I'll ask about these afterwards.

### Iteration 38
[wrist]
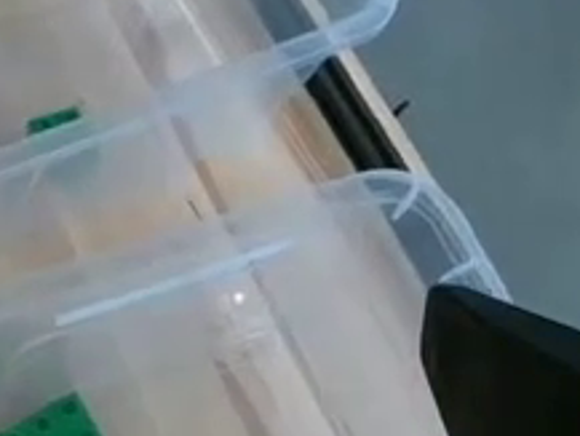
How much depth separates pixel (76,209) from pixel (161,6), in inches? 3.0
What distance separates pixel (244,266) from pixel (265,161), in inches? 6.6
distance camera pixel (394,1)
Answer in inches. 17.3

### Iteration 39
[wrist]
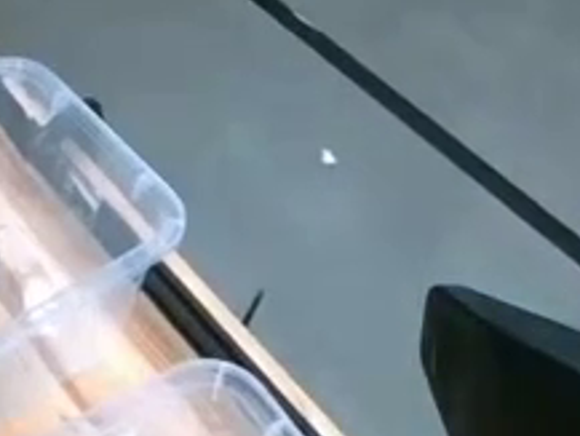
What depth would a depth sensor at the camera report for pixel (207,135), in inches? 78.9
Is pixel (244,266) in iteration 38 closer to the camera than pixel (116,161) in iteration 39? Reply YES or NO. YES

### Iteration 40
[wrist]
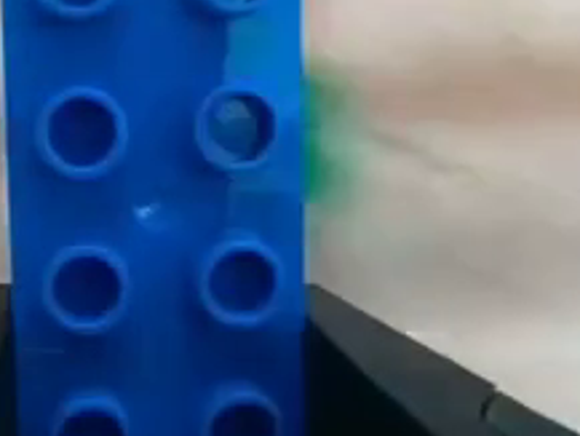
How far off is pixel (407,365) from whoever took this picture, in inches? 3.4
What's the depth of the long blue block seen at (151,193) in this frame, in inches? 3.5

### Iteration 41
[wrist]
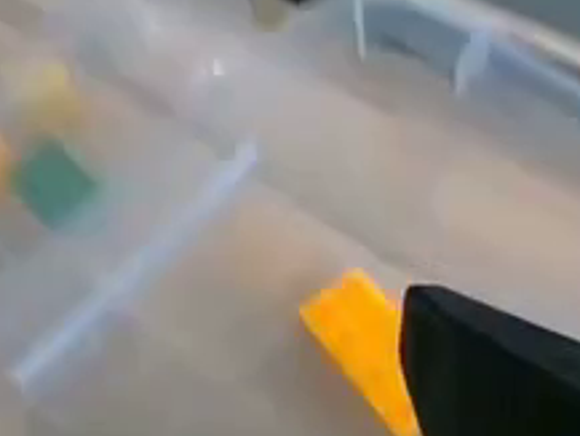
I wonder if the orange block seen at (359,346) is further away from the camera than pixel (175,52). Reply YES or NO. NO
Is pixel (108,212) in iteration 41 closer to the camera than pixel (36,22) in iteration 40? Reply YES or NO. NO
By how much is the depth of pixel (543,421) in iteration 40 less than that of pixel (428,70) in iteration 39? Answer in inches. 90.0
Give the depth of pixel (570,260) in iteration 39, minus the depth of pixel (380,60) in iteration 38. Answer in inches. 12.7
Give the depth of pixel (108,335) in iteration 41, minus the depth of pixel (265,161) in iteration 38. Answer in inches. -5.7
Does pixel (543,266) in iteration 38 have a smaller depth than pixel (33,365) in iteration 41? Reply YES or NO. NO
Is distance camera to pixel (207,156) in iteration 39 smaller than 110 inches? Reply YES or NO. YES
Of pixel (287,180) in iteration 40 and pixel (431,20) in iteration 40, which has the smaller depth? pixel (287,180) in iteration 40
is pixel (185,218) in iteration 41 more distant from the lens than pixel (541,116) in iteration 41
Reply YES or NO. NO
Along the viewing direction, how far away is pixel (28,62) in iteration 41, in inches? 11.6
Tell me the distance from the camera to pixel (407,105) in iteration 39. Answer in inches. 88.6
